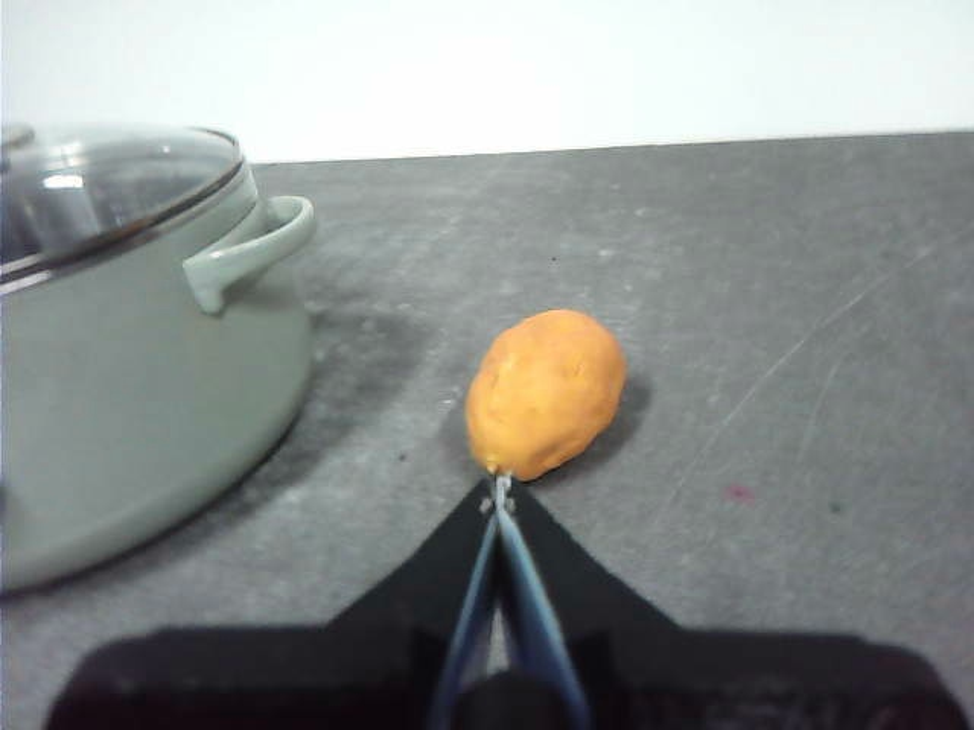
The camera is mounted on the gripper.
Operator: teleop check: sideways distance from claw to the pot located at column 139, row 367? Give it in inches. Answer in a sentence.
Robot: For the fingers to line up with the pot located at column 139, row 367, the hand should shift 5.4 in left.
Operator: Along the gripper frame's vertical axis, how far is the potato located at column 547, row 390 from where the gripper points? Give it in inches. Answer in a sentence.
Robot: For the arm to point straight at the potato located at column 547, row 390, its up/down shift in gripper coordinates is 1.7 in down.
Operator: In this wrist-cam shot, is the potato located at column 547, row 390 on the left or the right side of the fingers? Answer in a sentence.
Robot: To line up with the potato located at column 547, row 390, the gripper must shift right.
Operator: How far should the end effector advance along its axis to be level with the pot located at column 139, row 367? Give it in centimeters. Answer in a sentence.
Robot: Looking down the gripper's axis, the fingertips are behind the pot located at column 139, row 367 by 13.2 cm.
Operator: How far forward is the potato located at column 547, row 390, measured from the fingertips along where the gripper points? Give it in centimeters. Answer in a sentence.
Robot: Along the tool axis, the potato located at column 547, row 390 sits beyond the tool tip by 14.8 cm.
